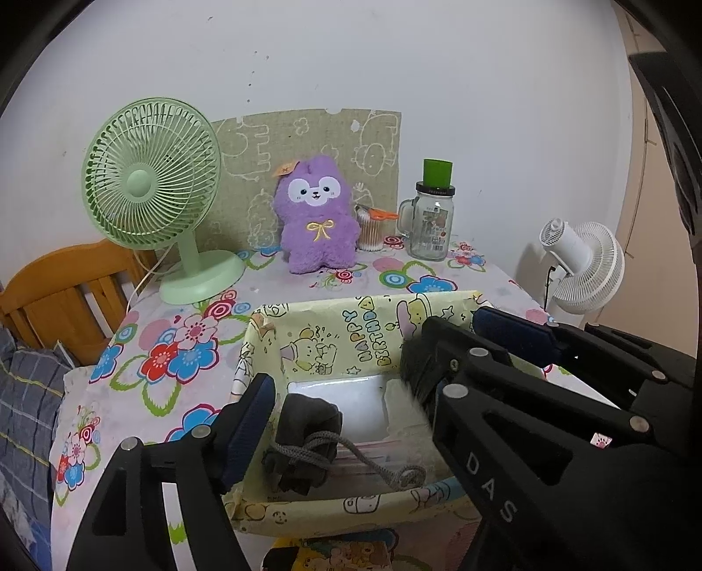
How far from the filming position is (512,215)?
2.064 ft

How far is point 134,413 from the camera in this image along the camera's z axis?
0.683 feet

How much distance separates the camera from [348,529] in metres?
0.091

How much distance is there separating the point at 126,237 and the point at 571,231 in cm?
91.2

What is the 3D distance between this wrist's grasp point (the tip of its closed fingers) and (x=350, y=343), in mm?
96

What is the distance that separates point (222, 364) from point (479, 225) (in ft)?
2.153

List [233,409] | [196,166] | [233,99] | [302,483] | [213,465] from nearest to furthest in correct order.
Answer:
[213,465], [233,409], [302,483], [196,166], [233,99]

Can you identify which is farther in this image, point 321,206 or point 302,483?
point 321,206

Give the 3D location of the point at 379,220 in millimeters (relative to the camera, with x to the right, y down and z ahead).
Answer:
(44, -149, 449)

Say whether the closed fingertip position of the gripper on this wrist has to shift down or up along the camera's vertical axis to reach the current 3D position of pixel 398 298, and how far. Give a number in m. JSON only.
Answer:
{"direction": "up", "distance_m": 0.041}

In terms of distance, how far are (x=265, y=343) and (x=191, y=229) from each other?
24.7 cm

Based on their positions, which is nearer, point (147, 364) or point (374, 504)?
point (374, 504)

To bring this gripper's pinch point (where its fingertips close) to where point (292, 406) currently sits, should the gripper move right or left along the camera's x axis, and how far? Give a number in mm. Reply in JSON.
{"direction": "left", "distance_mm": 36}

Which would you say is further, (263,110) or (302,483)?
(263,110)

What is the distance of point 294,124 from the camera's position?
42.0 centimetres

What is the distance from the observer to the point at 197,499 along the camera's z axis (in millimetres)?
46

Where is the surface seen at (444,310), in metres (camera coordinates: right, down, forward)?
(0.078, 0.003, 0.222)

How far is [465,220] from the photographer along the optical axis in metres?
0.615

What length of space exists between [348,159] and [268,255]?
251 millimetres

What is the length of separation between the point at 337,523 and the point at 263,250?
518 millimetres

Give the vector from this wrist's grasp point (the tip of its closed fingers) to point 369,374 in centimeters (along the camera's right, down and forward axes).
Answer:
(1.5, 2.8, 11.8)

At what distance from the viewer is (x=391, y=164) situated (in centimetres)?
50.5

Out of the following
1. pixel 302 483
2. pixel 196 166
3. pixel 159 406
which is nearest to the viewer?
pixel 302 483

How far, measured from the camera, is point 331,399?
0.236 metres

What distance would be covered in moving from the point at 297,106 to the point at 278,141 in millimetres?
80

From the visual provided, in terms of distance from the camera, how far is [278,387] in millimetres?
211

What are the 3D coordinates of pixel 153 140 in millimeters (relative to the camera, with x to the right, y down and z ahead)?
(-240, -199, 209)
